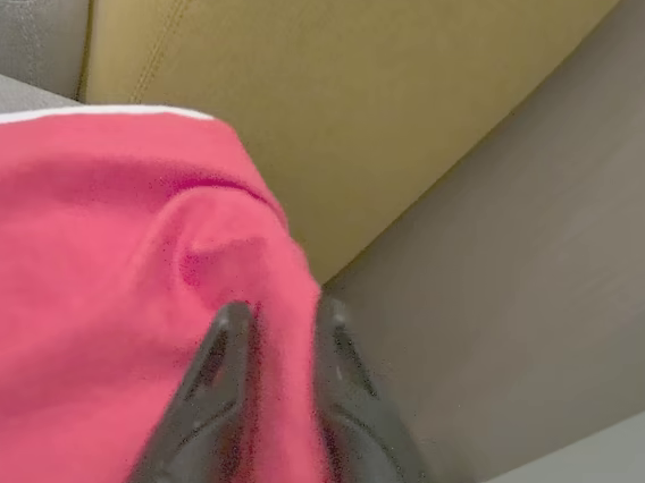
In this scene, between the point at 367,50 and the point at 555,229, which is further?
the point at 555,229

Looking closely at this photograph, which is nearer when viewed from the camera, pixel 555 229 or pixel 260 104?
pixel 260 104

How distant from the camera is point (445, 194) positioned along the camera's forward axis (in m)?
0.562

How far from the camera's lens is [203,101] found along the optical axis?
0.394m

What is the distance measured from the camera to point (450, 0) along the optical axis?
37.3 centimetres

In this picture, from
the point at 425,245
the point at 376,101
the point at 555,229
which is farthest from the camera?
the point at 425,245

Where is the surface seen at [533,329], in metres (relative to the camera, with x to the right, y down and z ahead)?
(0.168, 0.071, 0.461)

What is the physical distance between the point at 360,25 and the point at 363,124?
0.080 metres

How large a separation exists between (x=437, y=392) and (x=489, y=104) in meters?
0.254

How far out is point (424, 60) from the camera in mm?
402

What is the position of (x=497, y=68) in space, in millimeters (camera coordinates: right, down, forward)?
(127, -126, 427)

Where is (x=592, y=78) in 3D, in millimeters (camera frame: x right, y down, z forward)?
(214, -130, 473)

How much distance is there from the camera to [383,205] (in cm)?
51.7

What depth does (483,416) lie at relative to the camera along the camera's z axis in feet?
1.574

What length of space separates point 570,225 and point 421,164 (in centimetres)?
12.6

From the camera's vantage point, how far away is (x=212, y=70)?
0.380 metres

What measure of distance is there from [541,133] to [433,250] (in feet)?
0.459

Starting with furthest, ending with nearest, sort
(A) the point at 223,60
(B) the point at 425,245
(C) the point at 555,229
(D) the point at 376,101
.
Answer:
1. (B) the point at 425,245
2. (C) the point at 555,229
3. (D) the point at 376,101
4. (A) the point at 223,60

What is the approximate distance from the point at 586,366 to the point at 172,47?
0.388 metres

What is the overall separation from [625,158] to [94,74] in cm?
40.7

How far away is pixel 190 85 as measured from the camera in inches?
15.26

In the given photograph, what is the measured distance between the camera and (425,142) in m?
0.464
